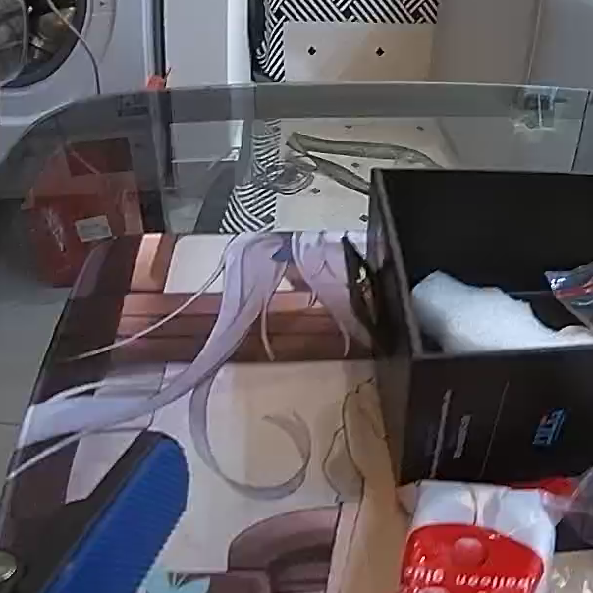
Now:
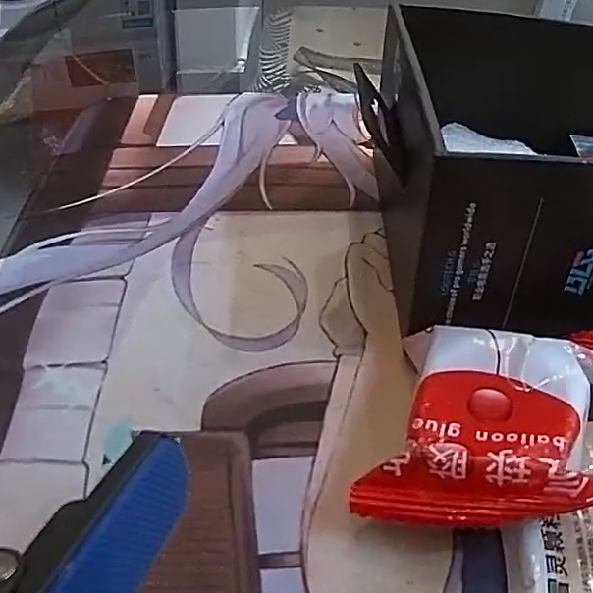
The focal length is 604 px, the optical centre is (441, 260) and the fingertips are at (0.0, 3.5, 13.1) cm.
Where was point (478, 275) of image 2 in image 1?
[456, 440]
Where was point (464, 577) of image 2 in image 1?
out of view
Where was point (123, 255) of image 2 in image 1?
[144, 407]
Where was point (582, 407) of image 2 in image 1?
[546, 549]
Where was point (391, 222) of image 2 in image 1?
[382, 370]
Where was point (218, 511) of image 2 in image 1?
out of view
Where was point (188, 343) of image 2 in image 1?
[209, 492]
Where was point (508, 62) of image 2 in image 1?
[483, 212]
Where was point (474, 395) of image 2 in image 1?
[455, 544]
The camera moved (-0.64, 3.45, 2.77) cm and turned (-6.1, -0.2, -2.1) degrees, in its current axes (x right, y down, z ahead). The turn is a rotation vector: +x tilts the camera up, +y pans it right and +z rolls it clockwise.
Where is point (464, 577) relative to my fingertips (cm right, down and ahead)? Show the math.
In image 1: out of view, so can't triangulate
Estimated depth ~ 13.8 cm
Right of the camera ~ 0.6 cm
Down from the camera ~ 8.1 cm
From the fingertips = (right, down, depth) - fingertips = (0.6, 8.1, 13.8) - (0.0, 3.5, 13.1) = (0.6, 4.6, 0.7) cm
If I closed now, would that point be between the fingertips? no
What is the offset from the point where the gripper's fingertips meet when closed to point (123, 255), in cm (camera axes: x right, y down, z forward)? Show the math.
In image 1: (144, 407)
Lens distortion: too large to triangulate
Estimated depth ~ 20.5 cm
Right of the camera ~ -12.0 cm
Down from the camera ~ -0.2 cm
From the fingertips = (right, down, depth) - fingertips = (-12.0, -0.2, 20.5) - (0.0, 3.5, 13.1) = (-12.0, -3.7, 7.4) cm
If I closed now, would that point be between the fingertips? no
